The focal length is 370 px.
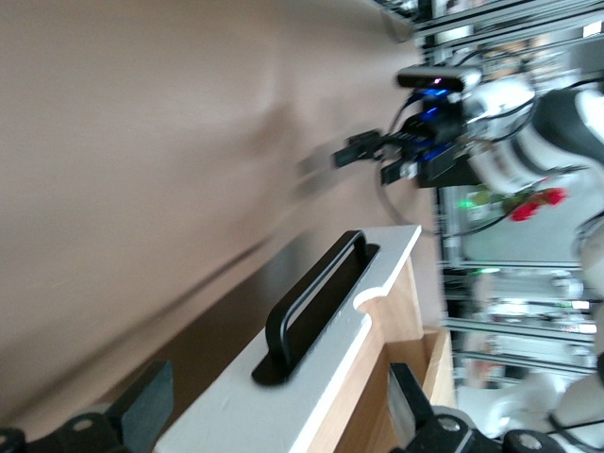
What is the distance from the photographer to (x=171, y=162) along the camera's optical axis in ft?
1.141

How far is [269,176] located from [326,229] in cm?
18.0

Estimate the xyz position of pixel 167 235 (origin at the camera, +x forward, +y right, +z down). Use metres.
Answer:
(0.343, -0.129, 0.004)

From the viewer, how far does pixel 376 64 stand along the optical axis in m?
0.875

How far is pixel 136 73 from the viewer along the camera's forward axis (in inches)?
12.47

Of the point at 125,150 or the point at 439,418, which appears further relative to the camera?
the point at 125,150

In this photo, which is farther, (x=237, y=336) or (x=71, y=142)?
(x=237, y=336)

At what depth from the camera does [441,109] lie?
1.614ft

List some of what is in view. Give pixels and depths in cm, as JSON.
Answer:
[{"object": "panel", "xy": [311, 378], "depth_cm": 22.0}, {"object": "handle", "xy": [311, 308], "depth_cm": 28.8}]

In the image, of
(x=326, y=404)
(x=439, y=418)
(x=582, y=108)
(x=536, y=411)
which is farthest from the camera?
(x=536, y=411)

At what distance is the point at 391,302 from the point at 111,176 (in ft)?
1.100

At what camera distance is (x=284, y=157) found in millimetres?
517

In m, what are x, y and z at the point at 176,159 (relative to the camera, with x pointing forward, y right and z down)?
(0.353, -0.125, -0.069)

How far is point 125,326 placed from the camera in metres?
0.305

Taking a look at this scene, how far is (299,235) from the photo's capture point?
1.805ft

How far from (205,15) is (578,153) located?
478 mm

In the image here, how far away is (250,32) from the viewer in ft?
1.494

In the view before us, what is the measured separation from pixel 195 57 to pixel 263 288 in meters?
0.277
